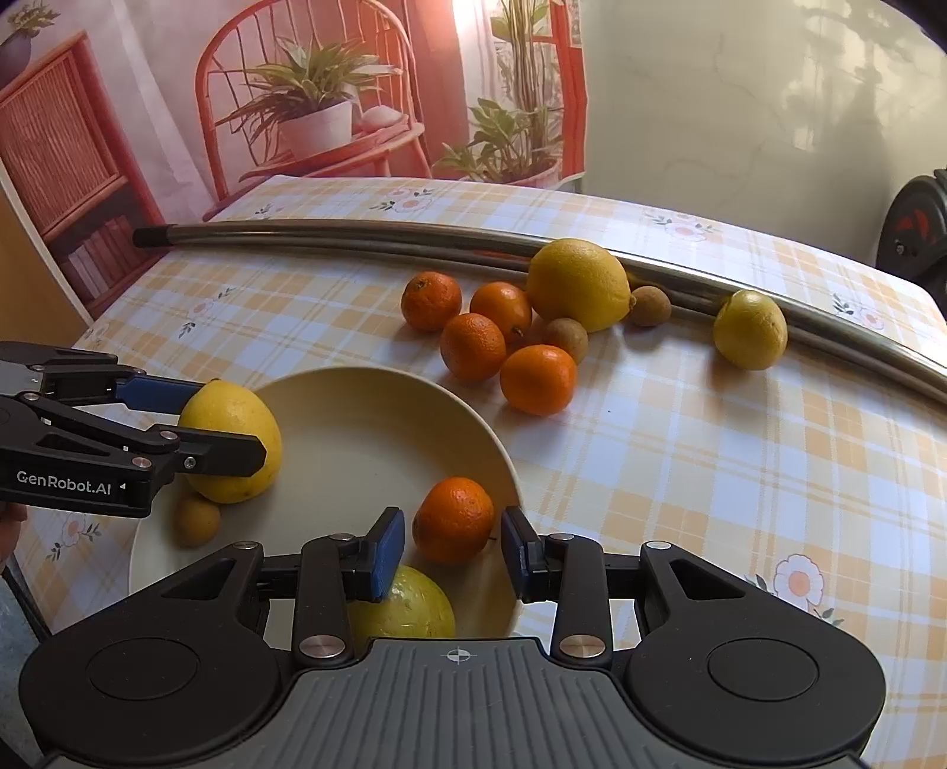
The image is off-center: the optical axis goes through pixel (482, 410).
1. How many centimeters is the lemon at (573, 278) from the camera along each axis? The axes are x right, y down, z forward; give signed x, y, z.
(6.6, -7.4, 23.0)
